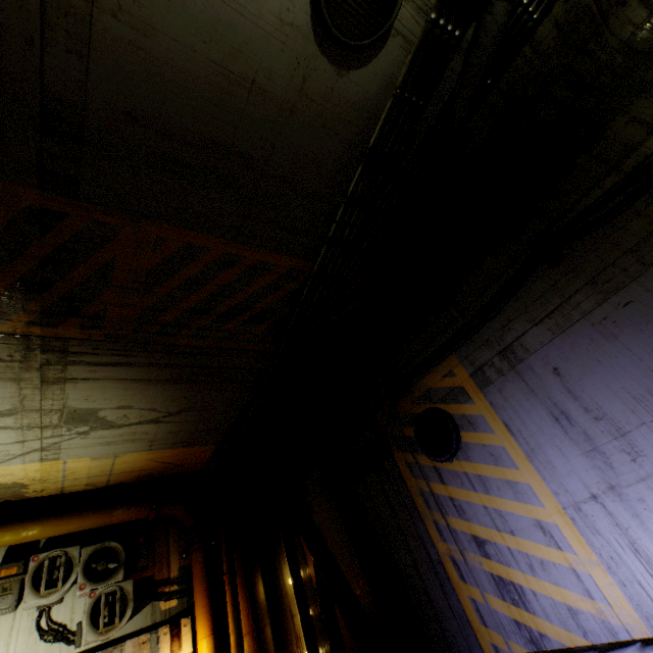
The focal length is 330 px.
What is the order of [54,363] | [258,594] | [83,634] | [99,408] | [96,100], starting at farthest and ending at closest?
1. [258,594]
2. [83,634]
3. [99,408]
4. [54,363]
5. [96,100]

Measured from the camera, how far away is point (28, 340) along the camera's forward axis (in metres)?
4.24

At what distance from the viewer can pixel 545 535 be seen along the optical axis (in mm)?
3912

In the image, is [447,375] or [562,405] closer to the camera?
[562,405]

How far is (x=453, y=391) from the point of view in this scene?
5086 mm

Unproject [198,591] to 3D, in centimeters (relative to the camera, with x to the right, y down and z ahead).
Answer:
(-294, 608, 750)

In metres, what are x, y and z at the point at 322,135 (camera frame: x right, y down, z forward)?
(-0.04, -2.07, 3.54)

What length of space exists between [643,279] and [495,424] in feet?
7.79

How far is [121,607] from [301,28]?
33.4 ft

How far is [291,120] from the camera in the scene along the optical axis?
10.9 ft

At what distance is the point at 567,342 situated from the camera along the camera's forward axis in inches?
155

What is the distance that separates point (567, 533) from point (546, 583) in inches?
27.3

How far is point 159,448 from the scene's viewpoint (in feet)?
24.8

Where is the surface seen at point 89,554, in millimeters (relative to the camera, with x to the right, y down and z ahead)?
(-5075, 4878, 6984)

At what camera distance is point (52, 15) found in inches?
91.4

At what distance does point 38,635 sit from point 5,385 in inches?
216

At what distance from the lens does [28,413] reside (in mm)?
5266

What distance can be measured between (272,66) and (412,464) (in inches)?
225

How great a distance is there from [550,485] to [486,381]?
1.42m

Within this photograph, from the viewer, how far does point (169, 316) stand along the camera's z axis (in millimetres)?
4727

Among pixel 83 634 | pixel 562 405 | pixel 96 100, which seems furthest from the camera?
pixel 83 634

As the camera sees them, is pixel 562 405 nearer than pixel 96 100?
No

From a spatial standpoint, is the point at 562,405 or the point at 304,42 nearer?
the point at 304,42
